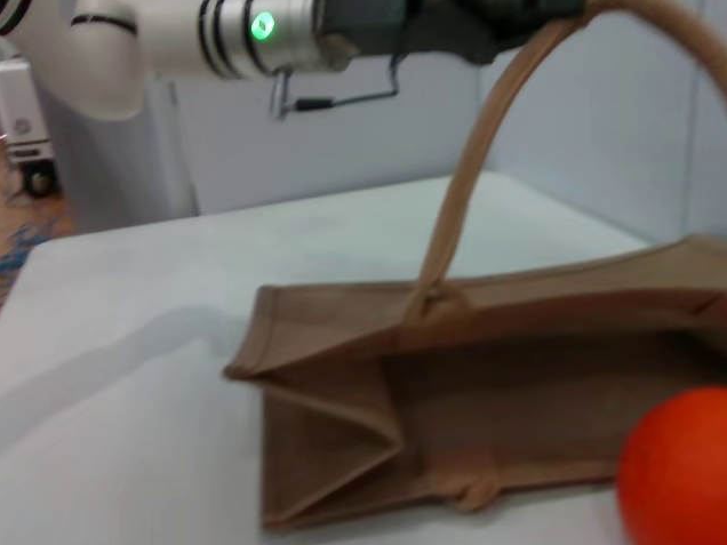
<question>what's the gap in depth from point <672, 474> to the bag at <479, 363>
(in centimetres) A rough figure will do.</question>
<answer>19</answer>
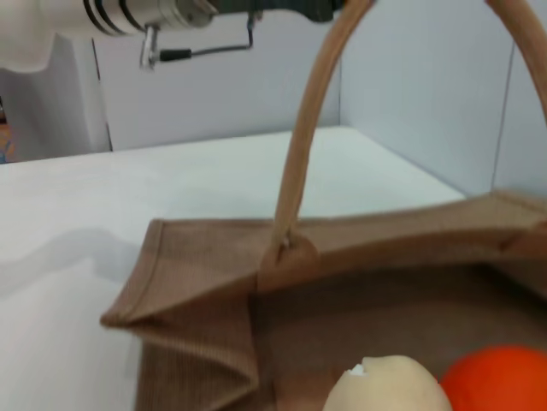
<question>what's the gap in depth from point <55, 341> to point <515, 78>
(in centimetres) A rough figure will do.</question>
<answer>14</answer>
